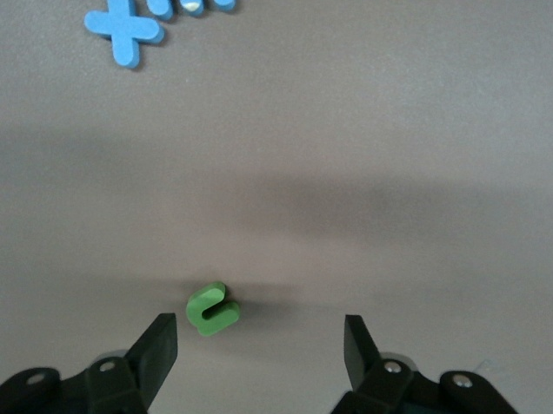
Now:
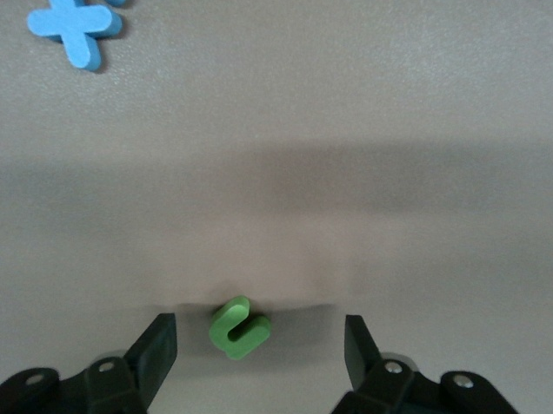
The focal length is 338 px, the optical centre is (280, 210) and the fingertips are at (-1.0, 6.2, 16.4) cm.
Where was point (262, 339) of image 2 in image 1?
[232, 321]
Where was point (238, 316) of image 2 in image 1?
[215, 298]
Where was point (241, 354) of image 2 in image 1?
[211, 331]
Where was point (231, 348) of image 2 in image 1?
[203, 325]
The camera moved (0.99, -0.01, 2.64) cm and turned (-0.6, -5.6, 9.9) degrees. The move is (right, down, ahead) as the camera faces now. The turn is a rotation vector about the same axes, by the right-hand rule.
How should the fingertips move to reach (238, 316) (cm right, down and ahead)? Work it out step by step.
Same point in image 1: (215, 298)
Lens distortion: small
Without the rotation = (215, 298) rotated by (0.6, 5.6, -9.9) degrees = (264, 300)
Shift in x = 264 - 238 = 26 px
Pixels from centre = 264 - 280 = -16 px
Depth = (focal length * move right - pixels from centre * move ahead) / shift = (338 * 0.99 - (-16) * 2.64) / 26 = (334.62 - (-42.24)) / 26 = 376.86 / 26 = 14.5 cm
Right of the camera = (x - centre x) * depth / focal length = (238 - 280) * 14.5 / 338 = -1.8 cm
Down from the camera = (y - centre y) * depth / focal length = (316 - 210) * 14.5 / 338 = 4.5 cm
From the fingertips = (right, down, depth) - fingertips = (-1.8, 4.5, 14.5) - (-1.0, 6.2, 16.4) = (-0.8, -1.7, -1.9) cm
Between the fingers? no
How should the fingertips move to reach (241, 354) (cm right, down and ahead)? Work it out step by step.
Same point in image 1: (211, 331)
Lens distortion: small
Without the rotation = (211, 331) rotated by (0.6, 5.6, -9.9) degrees = (266, 333)
Shift in x = 266 - 241 = 25 px
Pixels from centre = 266 - 280 = -14 px
Depth = (focal length * move right - pixels from centre * move ahead) / shift = (338 * 0.99 - (-14) * 2.64) / 25 = (334.62 - (-36.96)) / 25 = 371.58 / 25 = 14.9 cm
Right of the camera = (x - centre x) * depth / focal length = (241 - 280) * 14.9 / 338 = -1.7 cm
Down from the camera = (y - centre y) * depth / focal length = (354 - 210) * 14.9 / 338 = 6.3 cm
From the fingertips = (right, down, depth) - fingertips = (-1.7, 6.3, 14.9) - (-1.0, 6.2, 16.4) = (-0.7, 0.1, -1.5) cm
Between the fingers? yes
